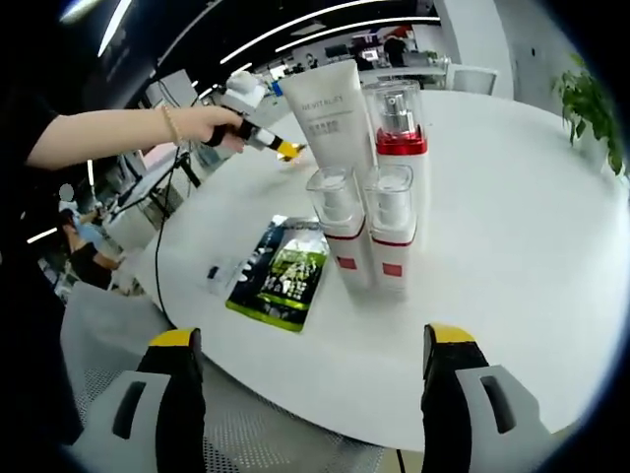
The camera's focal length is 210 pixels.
- how far away is the point at (218, 316) from the camera in this shot
- 0.237 m
- The point at (346, 141) or the point at (228, 271): which one is nearer the camera?
- the point at (346, 141)
- Which has the larger distance to the camera, the point at (235, 304) or the point at (254, 191)?
- the point at (254, 191)
- How far off is the point at (307, 239) from the point at (357, 91)?
- 0.191 m
- Camera distance of the point at (357, 91)?
- 0.116 m
- What's the depth to the point at (307, 239)?
- 0.271 m
